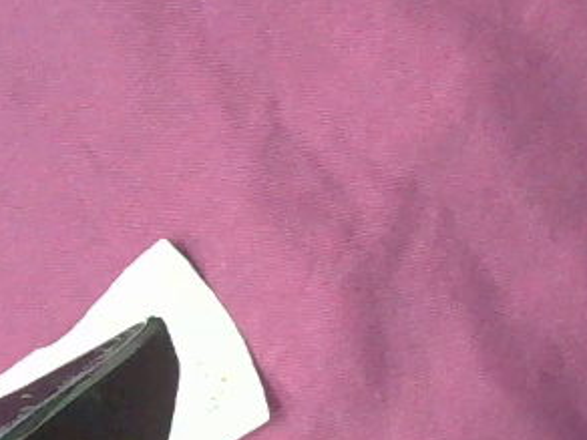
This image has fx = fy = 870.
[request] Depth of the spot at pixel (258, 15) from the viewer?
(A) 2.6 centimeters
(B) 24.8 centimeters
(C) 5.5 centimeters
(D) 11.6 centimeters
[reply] (B)
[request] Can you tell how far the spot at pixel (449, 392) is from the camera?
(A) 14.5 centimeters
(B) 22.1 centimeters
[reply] (B)
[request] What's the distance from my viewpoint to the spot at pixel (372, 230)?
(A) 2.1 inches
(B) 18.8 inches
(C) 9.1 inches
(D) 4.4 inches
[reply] (C)
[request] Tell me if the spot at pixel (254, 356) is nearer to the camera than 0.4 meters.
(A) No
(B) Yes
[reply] (B)
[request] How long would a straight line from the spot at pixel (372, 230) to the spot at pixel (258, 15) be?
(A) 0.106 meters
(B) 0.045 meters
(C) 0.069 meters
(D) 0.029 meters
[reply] (C)
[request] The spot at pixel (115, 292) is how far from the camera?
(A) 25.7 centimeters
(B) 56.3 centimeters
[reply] (A)
